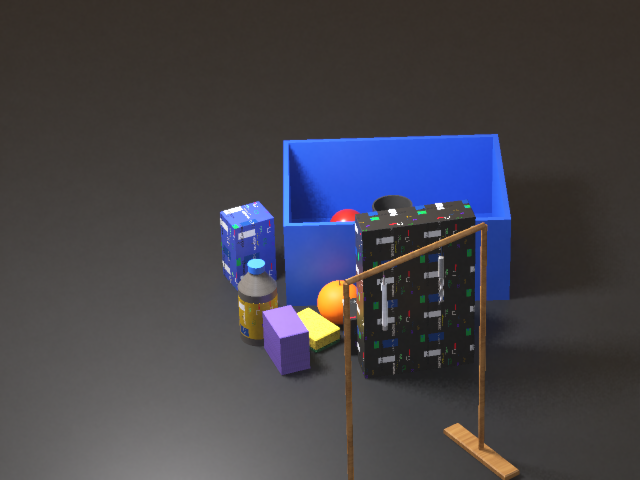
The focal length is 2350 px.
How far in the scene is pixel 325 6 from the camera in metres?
5.204

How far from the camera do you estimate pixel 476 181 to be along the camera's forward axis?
14.486ft

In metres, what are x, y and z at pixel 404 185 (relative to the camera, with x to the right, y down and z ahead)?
(0.159, -0.103, 4.418)

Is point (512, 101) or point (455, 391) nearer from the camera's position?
point (455, 391)

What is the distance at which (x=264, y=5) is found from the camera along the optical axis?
17.114 ft

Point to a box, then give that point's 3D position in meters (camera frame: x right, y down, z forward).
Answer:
(247, 240), at (-0.130, 0.001, 4.208)

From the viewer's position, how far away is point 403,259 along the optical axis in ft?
11.535

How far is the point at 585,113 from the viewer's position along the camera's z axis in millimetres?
4771

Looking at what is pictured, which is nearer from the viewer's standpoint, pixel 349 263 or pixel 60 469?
pixel 60 469

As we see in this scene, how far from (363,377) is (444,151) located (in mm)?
559

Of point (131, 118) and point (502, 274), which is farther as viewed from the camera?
point (131, 118)

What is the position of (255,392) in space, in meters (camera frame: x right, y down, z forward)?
(-0.110, 0.260, 3.994)

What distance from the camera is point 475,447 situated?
383.0 centimetres

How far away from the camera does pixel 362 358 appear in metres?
4.017

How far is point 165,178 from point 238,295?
22.92 inches

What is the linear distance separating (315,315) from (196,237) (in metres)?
0.385

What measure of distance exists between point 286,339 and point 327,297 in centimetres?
15.8

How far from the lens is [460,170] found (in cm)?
440.2
